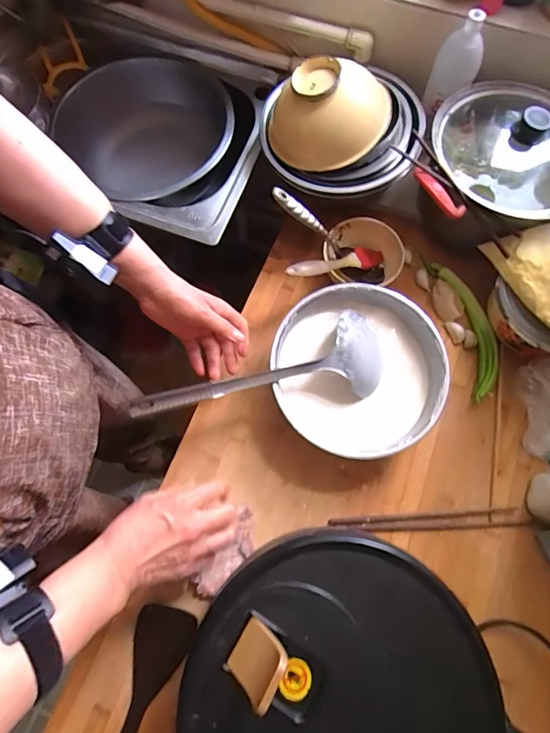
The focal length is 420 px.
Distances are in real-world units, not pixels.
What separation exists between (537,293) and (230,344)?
0.404 meters

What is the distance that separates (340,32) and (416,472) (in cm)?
67.1

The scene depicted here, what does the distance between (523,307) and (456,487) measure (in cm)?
25.8

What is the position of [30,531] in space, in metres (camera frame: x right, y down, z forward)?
(-0.223, 0.148, 0.404)

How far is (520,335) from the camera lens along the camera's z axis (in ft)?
1.823

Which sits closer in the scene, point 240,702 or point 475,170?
point 240,702

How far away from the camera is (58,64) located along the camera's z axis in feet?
2.447

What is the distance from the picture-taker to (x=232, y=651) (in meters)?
0.415

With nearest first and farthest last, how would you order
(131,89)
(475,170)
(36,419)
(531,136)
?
(36,419)
(531,136)
(475,170)
(131,89)

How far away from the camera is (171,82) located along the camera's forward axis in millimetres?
781

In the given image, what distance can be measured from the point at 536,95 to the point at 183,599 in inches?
33.12

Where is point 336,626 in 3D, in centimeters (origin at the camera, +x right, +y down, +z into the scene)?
(5.9, 24.4, 42.2)

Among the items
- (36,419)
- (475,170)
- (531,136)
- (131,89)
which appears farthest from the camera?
(131,89)

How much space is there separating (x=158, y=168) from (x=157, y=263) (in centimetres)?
45.7

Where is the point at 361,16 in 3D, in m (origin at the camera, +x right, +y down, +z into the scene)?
(0.134, -0.537, 0.598)

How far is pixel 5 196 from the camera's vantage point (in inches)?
15.64

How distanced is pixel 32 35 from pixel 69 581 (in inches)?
34.12

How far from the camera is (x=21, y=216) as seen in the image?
1.356 ft

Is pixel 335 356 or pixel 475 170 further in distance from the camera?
pixel 475 170

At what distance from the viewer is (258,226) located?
1127 millimetres

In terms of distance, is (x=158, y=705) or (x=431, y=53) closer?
(x=158, y=705)

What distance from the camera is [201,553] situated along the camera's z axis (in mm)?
444

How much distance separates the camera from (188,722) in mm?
405
